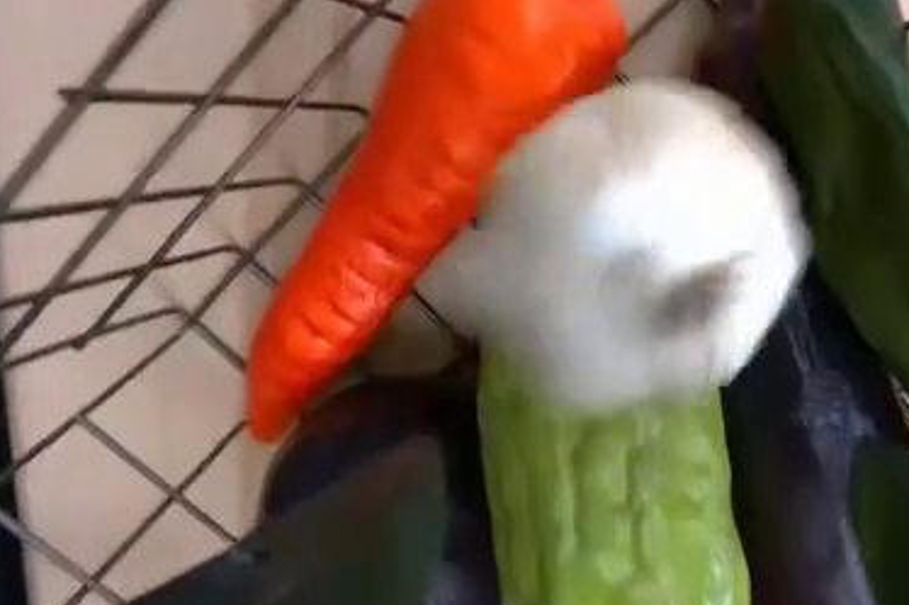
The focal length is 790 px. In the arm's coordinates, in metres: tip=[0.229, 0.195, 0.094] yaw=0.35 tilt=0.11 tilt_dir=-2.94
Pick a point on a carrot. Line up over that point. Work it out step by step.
Carrot: at (511, 37)
Where the gripper would land: (654, 384)
Error right in the picture ≈ -0.029 m
Error up in the picture ≈ 0.057 m
Picture right, in the arm's axes = (cos(yaw), sin(yaw)) = (cos(0.35), sin(0.35)) = (0.939, 0.343)
Picture up, in the arm's axes = (-sin(yaw), cos(yaw)) = (-0.343, 0.939)
Move = error right × picture right + error up × picture up = -0.029 × (0.939, 0.343) + 0.057 × (-0.343, 0.939) = (-0.047, 0.044) m
New position = tip + move = (0.229, 0.195) + (-0.047, 0.044) = (0.182, 0.239) m
Length of the move = √((-0.047)² + 0.044²) = 0.064 m
Already lined up (within 0.02 m)? 0.064 ≥ 0.02, so no
